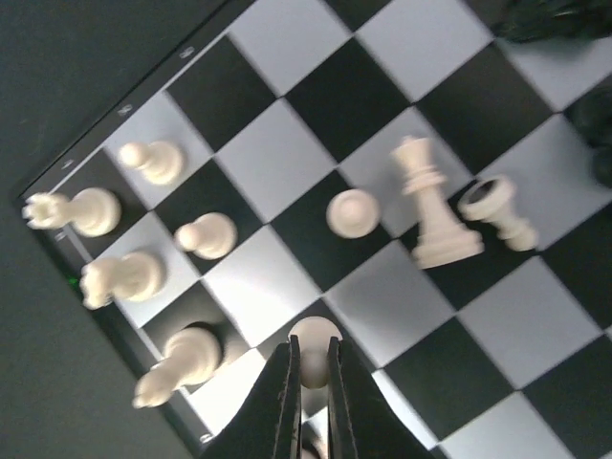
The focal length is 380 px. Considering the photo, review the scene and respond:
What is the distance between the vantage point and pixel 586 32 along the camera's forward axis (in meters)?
0.11

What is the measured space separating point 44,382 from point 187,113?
0.442ft

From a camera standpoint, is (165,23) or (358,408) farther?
(165,23)

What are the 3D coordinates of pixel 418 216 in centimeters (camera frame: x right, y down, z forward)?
(3.9, -0.5, 12.4)

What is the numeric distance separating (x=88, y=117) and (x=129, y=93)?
3.2 cm

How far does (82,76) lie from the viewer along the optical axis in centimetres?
15.9

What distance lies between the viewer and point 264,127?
0.13 meters

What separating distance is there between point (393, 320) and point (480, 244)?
0.124ft

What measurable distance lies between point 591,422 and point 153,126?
7.03 inches

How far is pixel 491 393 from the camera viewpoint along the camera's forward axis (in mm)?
122

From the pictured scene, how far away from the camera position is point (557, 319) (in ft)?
0.39

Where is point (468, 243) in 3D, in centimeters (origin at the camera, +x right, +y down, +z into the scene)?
(4.7, 0.4, 10.7)

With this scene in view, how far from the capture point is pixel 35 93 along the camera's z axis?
0.16 m

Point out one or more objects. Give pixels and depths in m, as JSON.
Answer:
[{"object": "white pawn", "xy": [314, 337], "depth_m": 0.097}, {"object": "white king", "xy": [425, 206], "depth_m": 0.114}]

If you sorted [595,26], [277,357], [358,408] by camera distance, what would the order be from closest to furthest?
[358,408] → [277,357] → [595,26]

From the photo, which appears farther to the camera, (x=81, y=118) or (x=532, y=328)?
(x=81, y=118)

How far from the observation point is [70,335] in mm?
161

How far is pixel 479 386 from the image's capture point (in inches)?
4.81
